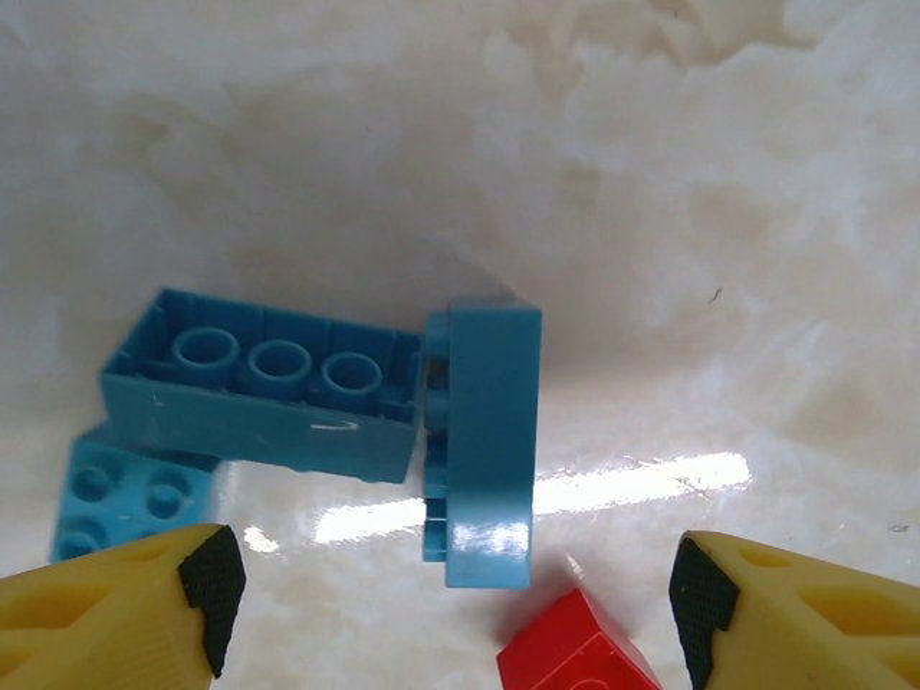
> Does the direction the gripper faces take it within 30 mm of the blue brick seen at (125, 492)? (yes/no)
no
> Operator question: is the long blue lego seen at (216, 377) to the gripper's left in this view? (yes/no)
yes
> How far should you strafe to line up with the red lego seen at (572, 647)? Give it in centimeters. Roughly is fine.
3 cm right or so.
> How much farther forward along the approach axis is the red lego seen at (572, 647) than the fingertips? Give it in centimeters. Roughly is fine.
3 cm along the approach axis.
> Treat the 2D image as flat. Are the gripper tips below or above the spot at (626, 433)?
The gripper tips appear below the spot at (626, 433) in the 2D image.
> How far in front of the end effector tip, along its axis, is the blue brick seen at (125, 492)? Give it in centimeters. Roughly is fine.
Around 3 cm to go.
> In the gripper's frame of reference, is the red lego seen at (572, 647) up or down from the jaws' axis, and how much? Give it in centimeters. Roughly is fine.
Go 6 cm down.
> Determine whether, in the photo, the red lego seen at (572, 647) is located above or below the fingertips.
In the photo, the red lego seen at (572, 647) is below the fingertips.
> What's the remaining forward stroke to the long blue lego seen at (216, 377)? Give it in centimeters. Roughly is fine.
Close to 3 cm.
